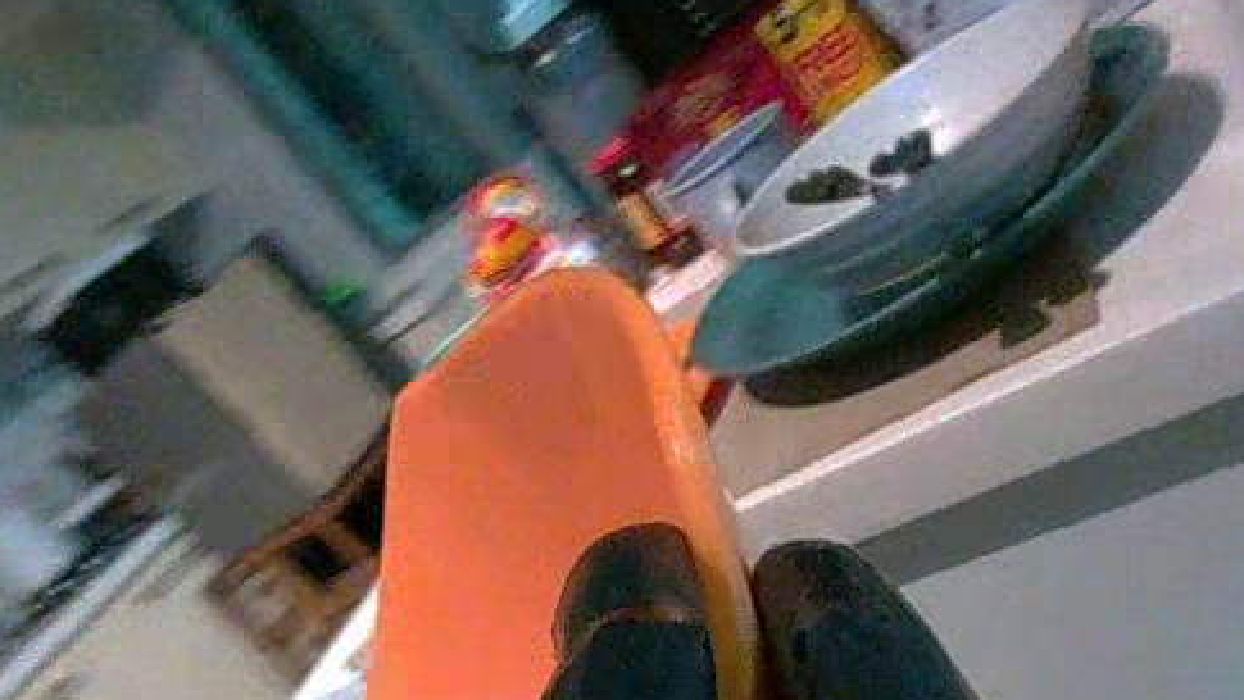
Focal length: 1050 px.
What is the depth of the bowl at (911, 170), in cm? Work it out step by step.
Real span ≈ 12.3 cm
Opposite edges: (777, 261), (1088, 53)
Span in pixels = √((1088 − 777)² + (261 − 53)²) = 374 px
Distance from the camera = focal length × real span / span in pixels = 1050 × 12.3 / 374 = 34.5 cm
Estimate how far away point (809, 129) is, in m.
0.630
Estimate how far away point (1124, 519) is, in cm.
35.2
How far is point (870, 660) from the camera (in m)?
0.072
